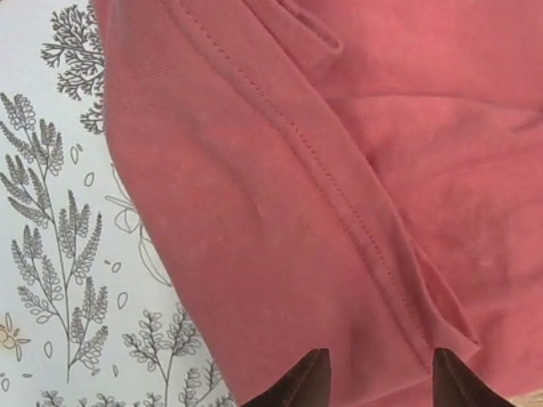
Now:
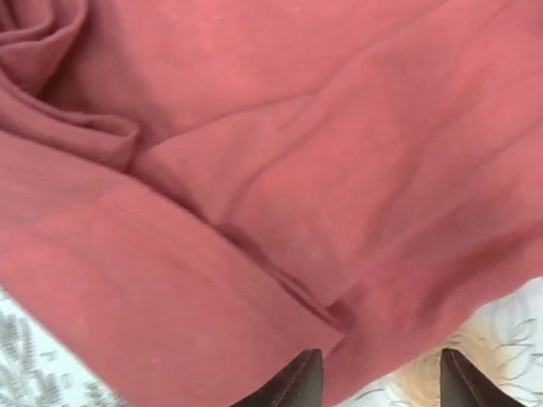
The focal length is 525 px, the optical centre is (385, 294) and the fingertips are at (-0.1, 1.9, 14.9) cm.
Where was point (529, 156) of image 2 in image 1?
out of view
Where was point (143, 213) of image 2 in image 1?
[328, 157]
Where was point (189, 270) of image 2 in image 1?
[346, 233]
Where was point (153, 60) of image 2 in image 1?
[388, 11]
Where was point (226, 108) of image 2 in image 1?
[441, 89]
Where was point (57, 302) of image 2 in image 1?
[184, 217]
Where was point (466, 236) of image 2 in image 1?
out of view
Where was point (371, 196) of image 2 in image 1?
out of view
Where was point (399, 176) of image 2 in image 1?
out of view
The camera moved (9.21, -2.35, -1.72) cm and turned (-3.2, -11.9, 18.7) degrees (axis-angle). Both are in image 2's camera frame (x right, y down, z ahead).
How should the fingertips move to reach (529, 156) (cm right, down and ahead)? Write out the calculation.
Match in image 1: out of view, so can't triangulate
Depth by eye ≈ 17.8 cm
Right of the camera = (x − centre x) × depth ÷ focal length = (529 − 385) × 17.8 ÷ 525 = 4.9 cm
Down from the camera = (y − centre y) × depth ÷ focal length = (156 − 294) × 17.8 ÷ 525 = -4.7 cm
Offset = (right, down, depth) − fingertips = (4.9, -4.7, 17.8) − (-0.1, 1.9, 14.9) = (5.0, -6.6, 2.9) cm
Is that point where the fingertips would close? no
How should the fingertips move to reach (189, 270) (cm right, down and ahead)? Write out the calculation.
Match in image 1: (346, 233)
Lens distortion: small
Corrected for the turn = (346, 233) rotated by (3.2, 11.9, -18.7) degrees = (431, 201)
Shift in x = 431 − 189 = 242 px
Pixels from centre = 431 − 385 = 46 px
Depth = (focal length × move right − pixels from centre × move ahead) ÷ shift = (525 × 9.21 − 46 × (-1.72)) ÷ 242 = (4835.25 − (-79.12)) ÷ 242 = 4914.37 ÷ 242 = 20.3 cm
Right of the camera = (x − centre x) × depth ÷ focal length = (189 − 385) × 20.3 ÷ 525 = -7.6 cm
Down from the camera = (y − centre y) × depth ÷ focal length = (270 − 294) × 20.3 ÷ 525 = -0.9 cm
Offset = (right, down, depth) − fingertips = (-7.6, -0.9, 20.3) − (-0.1, 1.9, 14.9) = (-7.5, -2.8, 5.4) cm
Is that point where the fingertips would close? no
